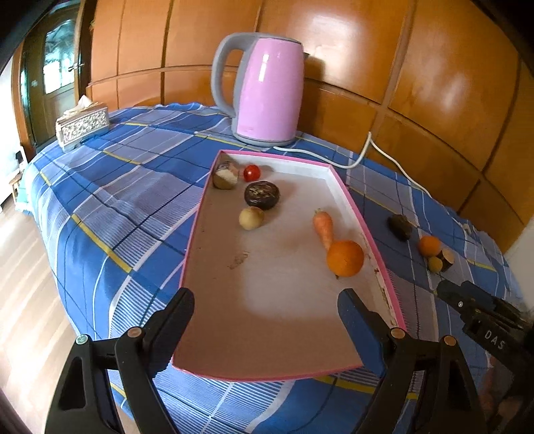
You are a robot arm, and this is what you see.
the tray at (x=264, y=286) distance from the dark wrinkled fruit at (x=262, y=195): 0.110 m
line length the blue checked cloth at (x=112, y=205) to the small yellow fruit at (x=251, y=217): 0.190 m
the small yellow fruit at (x=251, y=217)_width: 0.026 m
less depth (the tray vs the small yellow fruit at (x=251, y=217)): the tray
